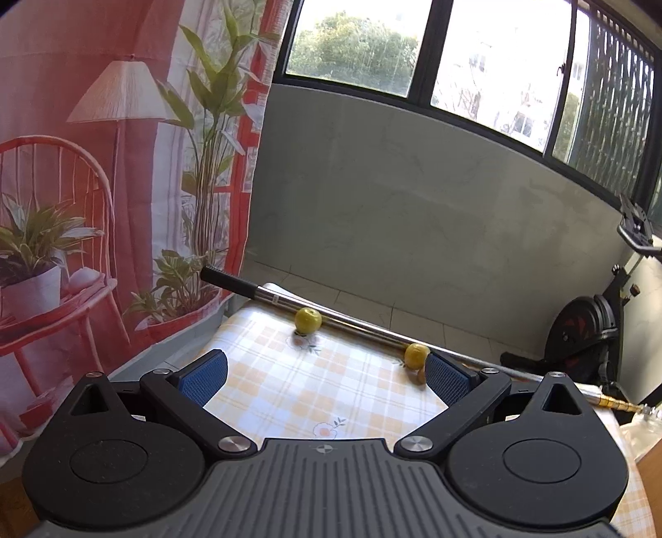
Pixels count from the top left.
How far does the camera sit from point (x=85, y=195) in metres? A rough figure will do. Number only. 0.43
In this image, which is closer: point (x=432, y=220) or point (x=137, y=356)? point (x=137, y=356)
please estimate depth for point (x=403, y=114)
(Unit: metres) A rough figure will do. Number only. 1.21
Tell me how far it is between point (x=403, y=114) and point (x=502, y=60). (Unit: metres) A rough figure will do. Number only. 0.66
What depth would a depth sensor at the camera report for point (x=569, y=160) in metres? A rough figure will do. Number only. 1.18
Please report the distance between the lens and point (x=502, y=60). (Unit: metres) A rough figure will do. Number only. 1.06
